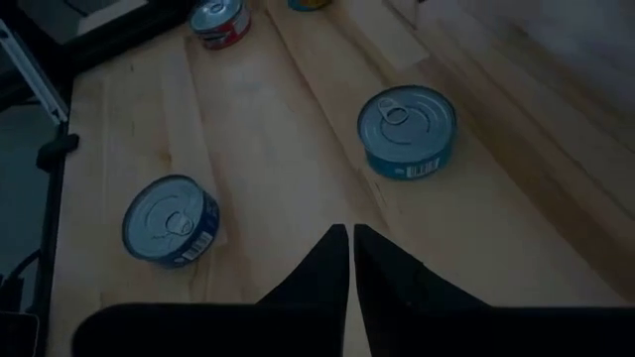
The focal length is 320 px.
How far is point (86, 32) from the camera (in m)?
0.54
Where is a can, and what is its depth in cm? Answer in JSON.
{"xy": [171, 218], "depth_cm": 29.7}
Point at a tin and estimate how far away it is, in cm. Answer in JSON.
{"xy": [219, 18], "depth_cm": 44.5}
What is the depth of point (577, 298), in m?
0.22
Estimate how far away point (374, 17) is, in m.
0.41
